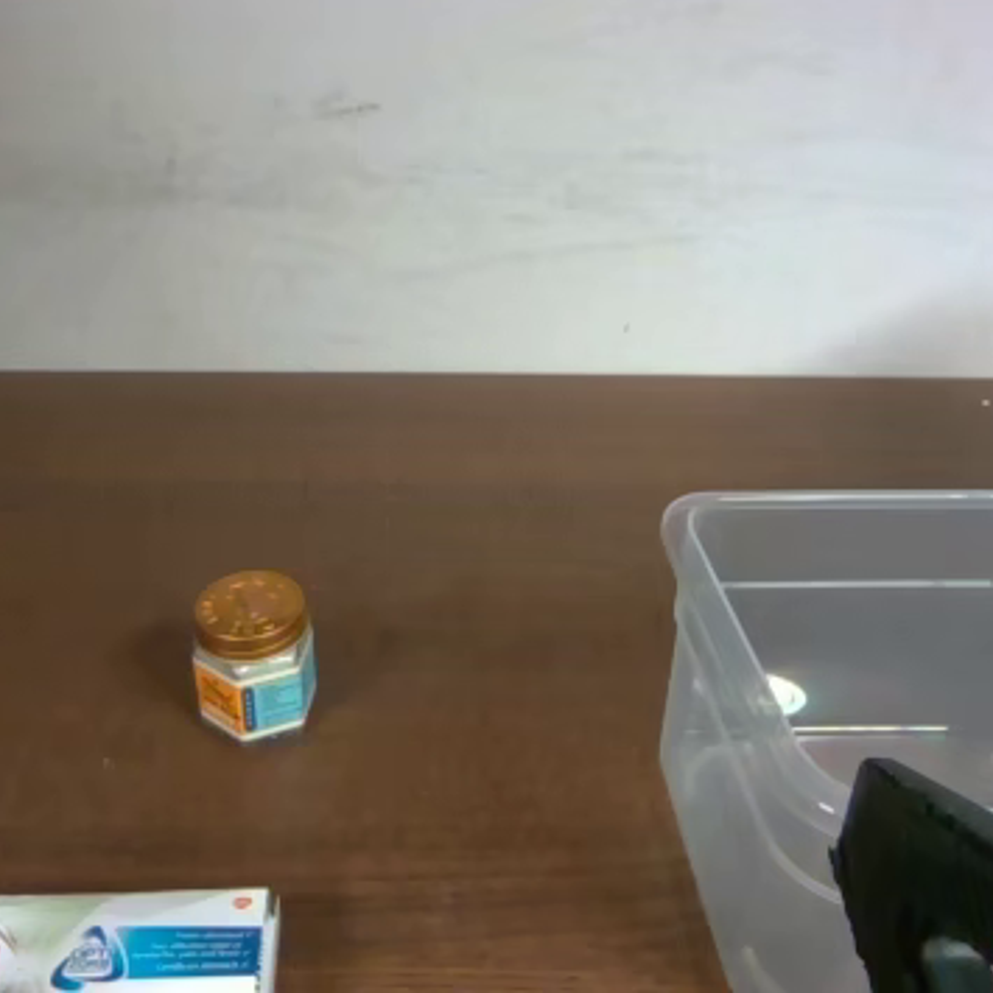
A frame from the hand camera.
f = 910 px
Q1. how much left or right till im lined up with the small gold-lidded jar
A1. Left 5.5 cm.

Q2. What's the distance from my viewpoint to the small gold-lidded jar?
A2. 31.7 cm.

